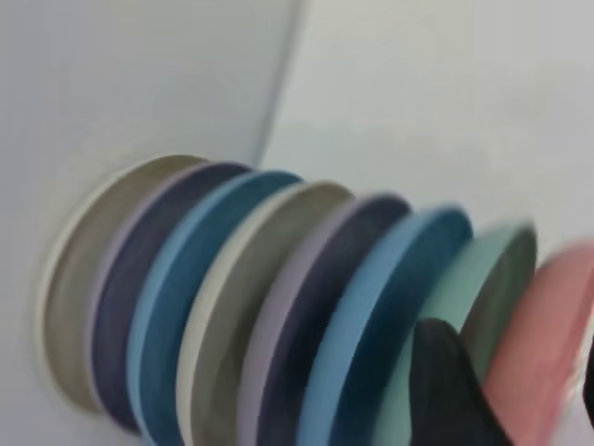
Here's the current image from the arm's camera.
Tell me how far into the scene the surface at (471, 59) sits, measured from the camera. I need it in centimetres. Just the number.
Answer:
48.1
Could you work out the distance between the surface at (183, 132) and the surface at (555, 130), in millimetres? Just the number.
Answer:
317
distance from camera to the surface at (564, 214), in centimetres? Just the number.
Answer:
42.6
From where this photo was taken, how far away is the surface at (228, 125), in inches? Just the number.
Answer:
22.1
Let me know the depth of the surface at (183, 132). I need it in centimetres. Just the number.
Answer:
52.8
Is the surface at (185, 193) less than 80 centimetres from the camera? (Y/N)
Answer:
Y
